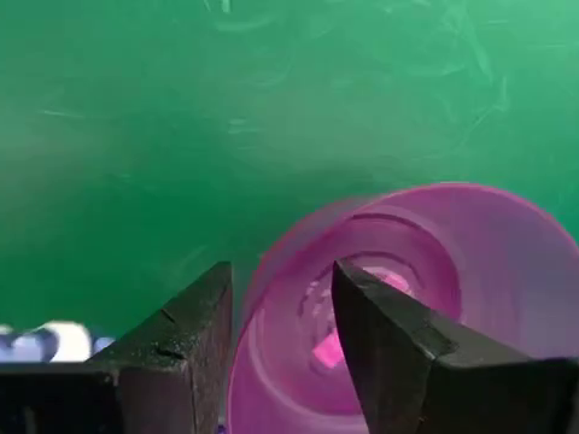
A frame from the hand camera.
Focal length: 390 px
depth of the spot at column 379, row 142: 15.3 cm
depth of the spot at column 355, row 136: 15.1 cm
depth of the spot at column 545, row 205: 17.3 cm
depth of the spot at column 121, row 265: 14.3 cm
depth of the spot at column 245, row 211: 14.9 cm
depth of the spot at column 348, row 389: 16.0 cm
